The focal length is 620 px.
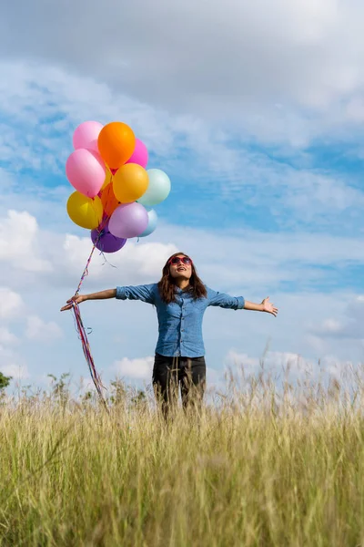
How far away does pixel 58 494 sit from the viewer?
368 cm

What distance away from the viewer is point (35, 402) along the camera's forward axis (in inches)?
262

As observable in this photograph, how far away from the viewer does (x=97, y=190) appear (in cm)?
693

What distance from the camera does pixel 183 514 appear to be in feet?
8.19

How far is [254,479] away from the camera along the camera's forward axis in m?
3.18

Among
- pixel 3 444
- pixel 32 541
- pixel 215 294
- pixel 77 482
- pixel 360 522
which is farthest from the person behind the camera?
pixel 215 294

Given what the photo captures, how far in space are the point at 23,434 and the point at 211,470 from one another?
2.75m

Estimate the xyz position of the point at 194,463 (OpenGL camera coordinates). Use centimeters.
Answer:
(7, -101, -332)

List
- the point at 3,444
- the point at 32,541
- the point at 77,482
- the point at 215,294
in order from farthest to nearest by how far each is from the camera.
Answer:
the point at 215,294 > the point at 3,444 > the point at 77,482 > the point at 32,541

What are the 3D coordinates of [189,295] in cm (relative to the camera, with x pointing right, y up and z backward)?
(8, -23, -643)

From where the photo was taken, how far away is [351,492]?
9.80 ft

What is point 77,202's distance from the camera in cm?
708

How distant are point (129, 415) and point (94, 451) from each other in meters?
0.99

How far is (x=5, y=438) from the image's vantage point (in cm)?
538

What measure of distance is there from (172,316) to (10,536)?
306cm

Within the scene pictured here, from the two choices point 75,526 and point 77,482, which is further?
point 77,482

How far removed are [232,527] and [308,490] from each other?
595mm

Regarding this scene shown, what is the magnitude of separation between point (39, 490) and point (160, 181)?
4.34 meters

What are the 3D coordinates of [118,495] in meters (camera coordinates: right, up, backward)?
(-0.34, -1.18, -3.34)

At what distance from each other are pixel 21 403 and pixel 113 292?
1.55 meters

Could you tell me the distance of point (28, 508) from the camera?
371 centimetres

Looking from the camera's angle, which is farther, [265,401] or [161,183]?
[161,183]

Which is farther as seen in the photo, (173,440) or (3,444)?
(3,444)
